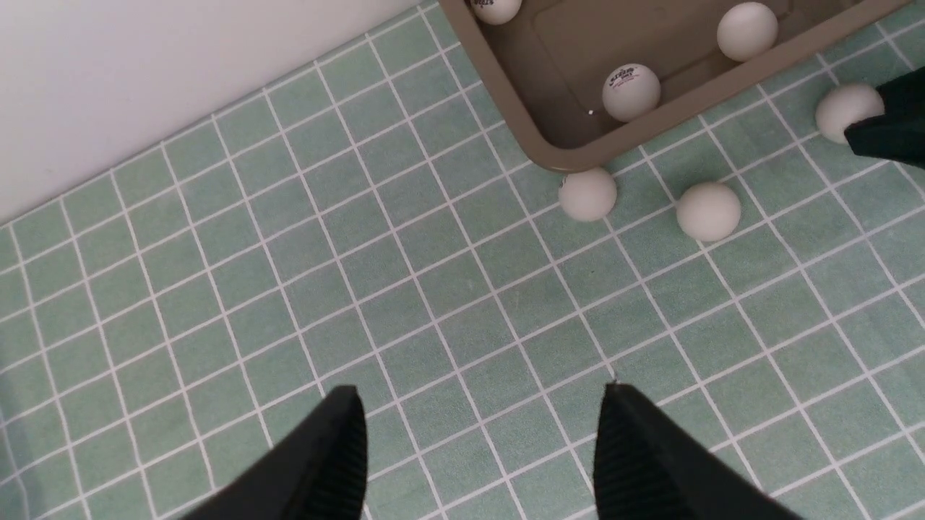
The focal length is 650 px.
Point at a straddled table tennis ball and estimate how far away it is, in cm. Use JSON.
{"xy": [708, 208], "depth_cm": 42.7}
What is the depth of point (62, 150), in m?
0.51
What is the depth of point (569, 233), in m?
0.47
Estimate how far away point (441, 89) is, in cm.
51.8
